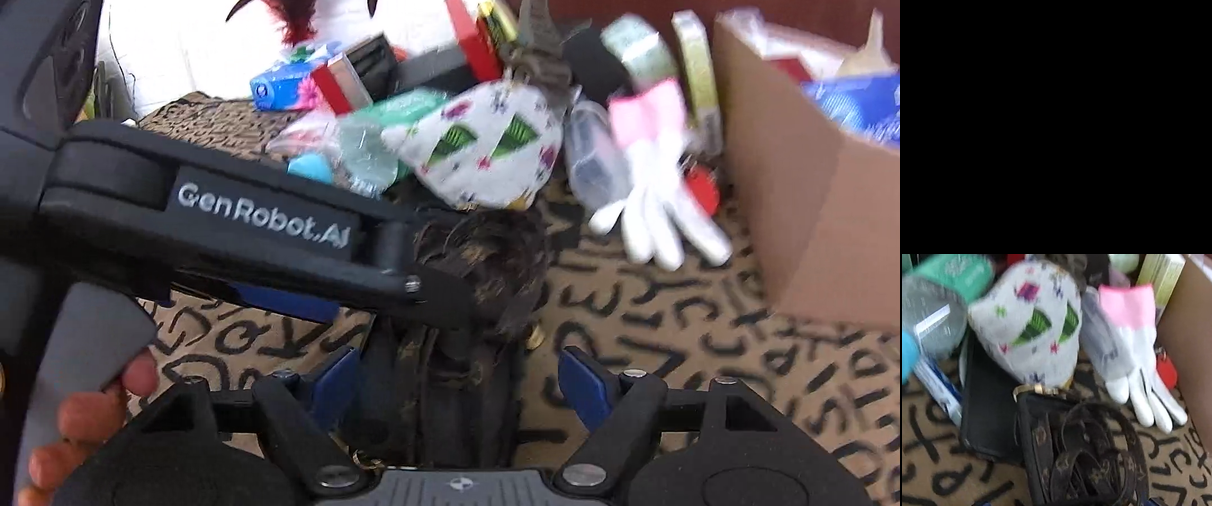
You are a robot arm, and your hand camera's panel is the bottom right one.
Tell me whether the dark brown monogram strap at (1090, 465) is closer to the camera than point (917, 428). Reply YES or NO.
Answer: YES.
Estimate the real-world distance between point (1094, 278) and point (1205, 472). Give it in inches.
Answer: 10.1 in.
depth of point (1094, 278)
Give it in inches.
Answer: 14.6 in.
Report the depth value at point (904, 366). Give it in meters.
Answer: 0.156 m.
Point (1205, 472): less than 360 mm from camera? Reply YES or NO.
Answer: YES.
